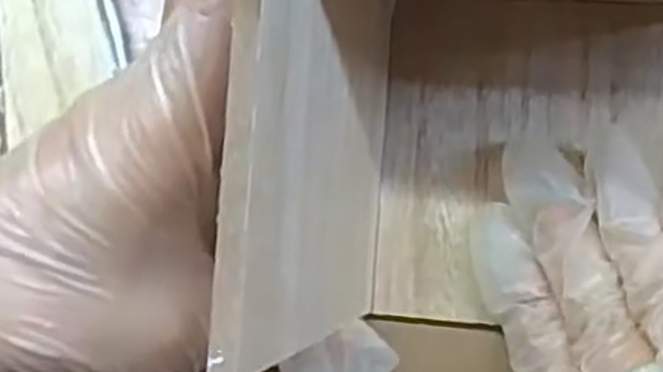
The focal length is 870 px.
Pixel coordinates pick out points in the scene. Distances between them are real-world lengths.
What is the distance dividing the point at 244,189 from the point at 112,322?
0.205ft

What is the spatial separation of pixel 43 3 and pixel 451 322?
16.9 cm

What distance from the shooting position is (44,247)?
20.9 centimetres

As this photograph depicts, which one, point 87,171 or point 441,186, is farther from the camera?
point 441,186

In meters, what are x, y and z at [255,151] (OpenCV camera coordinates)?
(-0.014, -0.007, 0.171)

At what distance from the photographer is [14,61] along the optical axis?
305 millimetres

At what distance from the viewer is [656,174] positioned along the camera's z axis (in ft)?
0.793

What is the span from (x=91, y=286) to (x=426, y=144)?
0.340 feet

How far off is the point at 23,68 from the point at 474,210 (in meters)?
0.157

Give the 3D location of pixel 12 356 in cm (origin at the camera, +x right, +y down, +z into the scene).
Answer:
(-6.9, 3.7, 21.0)

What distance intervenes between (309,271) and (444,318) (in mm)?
66

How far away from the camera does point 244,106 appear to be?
0.552 feet

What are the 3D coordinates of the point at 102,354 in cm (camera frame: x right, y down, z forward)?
(-5.1, 3.8, 21.4)

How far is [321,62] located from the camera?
20.5 cm

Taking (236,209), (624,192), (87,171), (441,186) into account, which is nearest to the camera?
(236,209)

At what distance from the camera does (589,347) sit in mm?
219

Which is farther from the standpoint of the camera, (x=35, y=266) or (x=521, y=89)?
(x=521, y=89)

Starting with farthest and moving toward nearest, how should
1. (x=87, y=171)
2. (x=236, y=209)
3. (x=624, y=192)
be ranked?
(x=624, y=192)
(x=87, y=171)
(x=236, y=209)

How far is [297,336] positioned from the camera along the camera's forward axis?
204mm

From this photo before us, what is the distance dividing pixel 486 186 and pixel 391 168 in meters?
0.030

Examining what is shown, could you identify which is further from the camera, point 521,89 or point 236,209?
point 521,89

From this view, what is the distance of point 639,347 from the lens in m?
0.209

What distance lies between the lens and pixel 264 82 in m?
0.172
